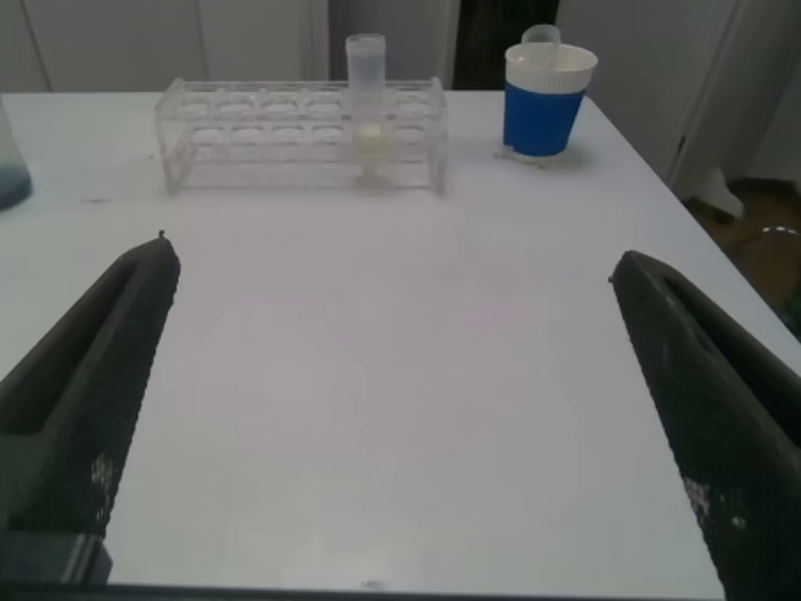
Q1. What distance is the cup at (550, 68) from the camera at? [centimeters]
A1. 50.4 centimeters.

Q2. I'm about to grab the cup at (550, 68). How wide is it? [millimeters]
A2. 66 millimeters.

